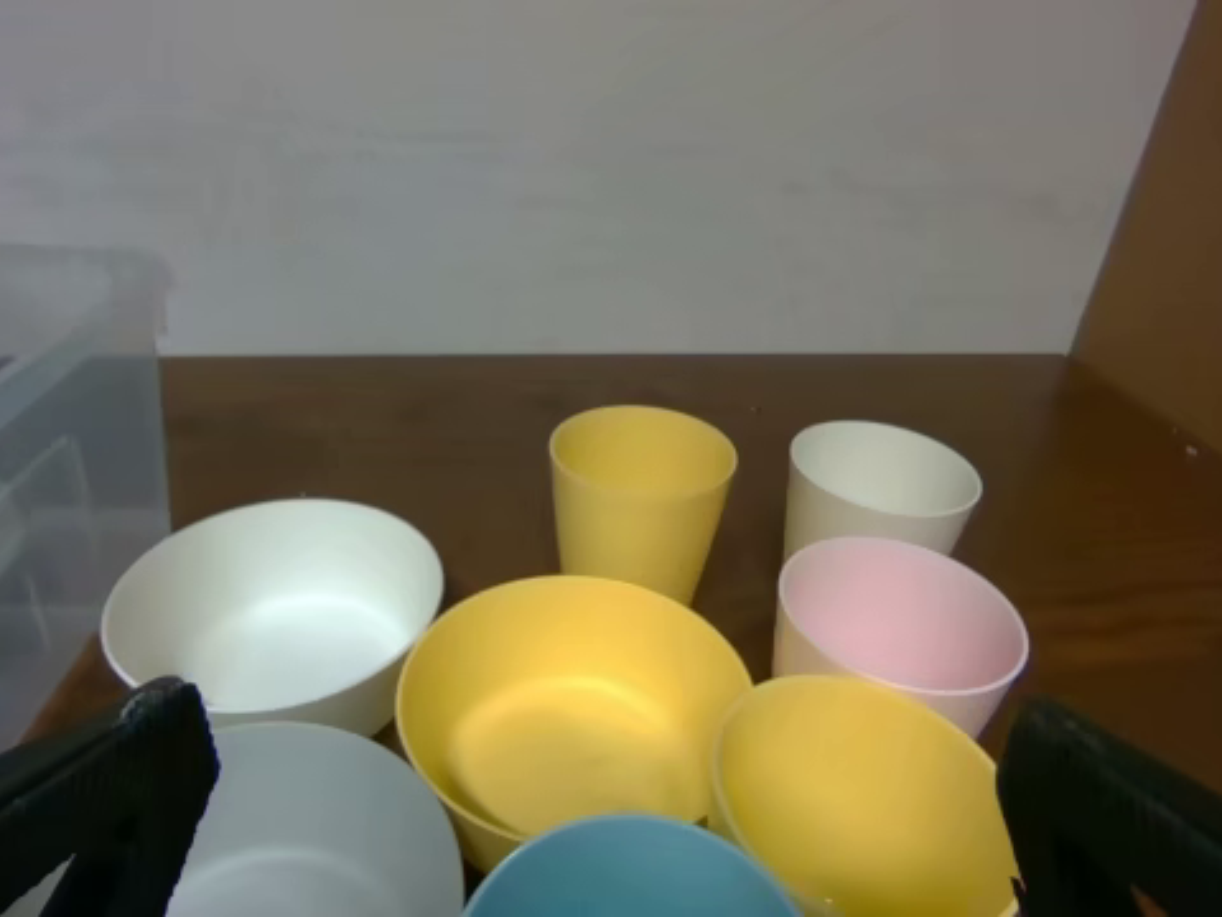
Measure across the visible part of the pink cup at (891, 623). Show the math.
Physical size: about 7.8 cm
Edge pixels: (779, 589), (1025, 665)
Size in pixels = sqrt((1025 - 779)^2 + (665 - 589)^2) = 257 px
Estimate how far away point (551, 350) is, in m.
0.63
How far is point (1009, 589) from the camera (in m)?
0.42
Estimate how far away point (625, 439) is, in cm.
37.2
